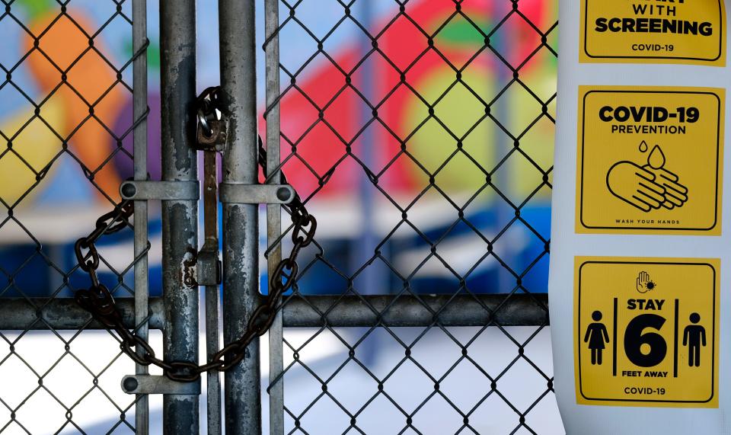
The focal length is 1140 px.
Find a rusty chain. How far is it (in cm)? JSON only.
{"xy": [257, 318], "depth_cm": 127.7}
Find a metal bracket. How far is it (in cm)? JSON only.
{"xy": [161, 190], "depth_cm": 128.7}
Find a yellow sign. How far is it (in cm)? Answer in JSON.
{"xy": [647, 332], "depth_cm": 124.5}
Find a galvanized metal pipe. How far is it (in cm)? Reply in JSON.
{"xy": [416, 311], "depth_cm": 130.9}
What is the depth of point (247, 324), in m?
1.291
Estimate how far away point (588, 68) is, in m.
1.249
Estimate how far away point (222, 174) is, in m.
1.293
